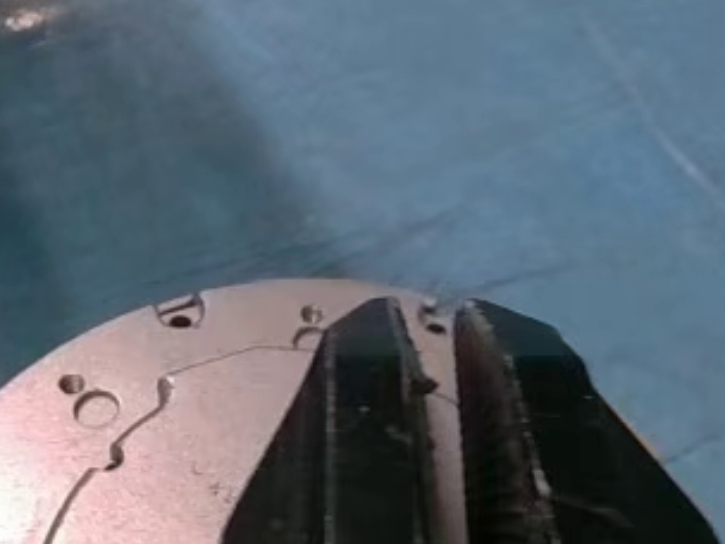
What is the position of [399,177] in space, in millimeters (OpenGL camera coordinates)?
(8, 21, -206)

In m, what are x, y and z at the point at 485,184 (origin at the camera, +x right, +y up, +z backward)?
(0.026, 0.019, -0.205)

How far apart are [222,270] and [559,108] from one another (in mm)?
89

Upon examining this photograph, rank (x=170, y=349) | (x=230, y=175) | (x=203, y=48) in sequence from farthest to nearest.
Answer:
1. (x=203, y=48)
2. (x=230, y=175)
3. (x=170, y=349)

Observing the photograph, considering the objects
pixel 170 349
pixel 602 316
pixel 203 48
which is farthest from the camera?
pixel 203 48

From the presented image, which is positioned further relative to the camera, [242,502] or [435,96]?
[435,96]

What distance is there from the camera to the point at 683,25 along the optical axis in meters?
0.241

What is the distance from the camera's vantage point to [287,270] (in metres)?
0.189

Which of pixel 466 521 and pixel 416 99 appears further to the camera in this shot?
pixel 416 99

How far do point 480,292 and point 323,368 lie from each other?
0.101 m

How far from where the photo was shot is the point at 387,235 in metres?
0.196

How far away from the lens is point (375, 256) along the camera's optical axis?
192 millimetres

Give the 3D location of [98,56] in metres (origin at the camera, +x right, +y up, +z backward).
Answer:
(-0.066, 0.054, -0.233)

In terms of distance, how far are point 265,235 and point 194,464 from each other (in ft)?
0.313

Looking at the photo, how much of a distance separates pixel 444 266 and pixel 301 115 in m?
0.055

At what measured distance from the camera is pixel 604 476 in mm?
70

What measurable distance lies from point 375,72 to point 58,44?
0.268 ft

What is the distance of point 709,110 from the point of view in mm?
221

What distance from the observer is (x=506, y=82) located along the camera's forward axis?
22.7 cm

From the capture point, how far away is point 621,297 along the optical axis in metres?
0.187

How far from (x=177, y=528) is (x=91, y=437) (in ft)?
0.058

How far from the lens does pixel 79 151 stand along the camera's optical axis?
8.30 inches
